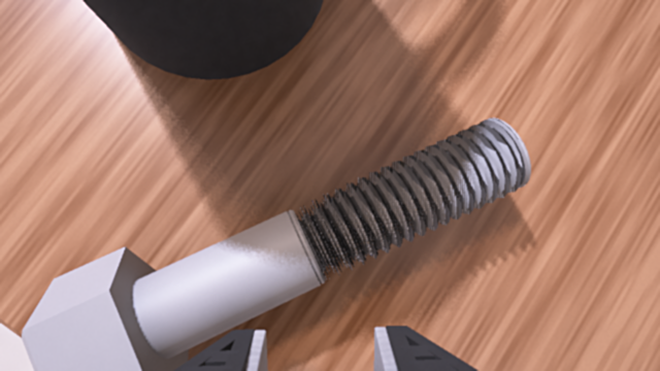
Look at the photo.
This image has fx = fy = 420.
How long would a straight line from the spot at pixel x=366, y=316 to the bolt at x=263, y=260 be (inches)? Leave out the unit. 1.6
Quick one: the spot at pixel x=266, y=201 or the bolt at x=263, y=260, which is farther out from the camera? spot at pixel x=266, y=201
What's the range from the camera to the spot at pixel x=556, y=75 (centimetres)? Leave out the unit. 12.6
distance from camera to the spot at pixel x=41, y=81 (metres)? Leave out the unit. 0.118
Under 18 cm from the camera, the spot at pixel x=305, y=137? yep
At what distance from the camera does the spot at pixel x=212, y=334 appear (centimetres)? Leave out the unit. 9.3
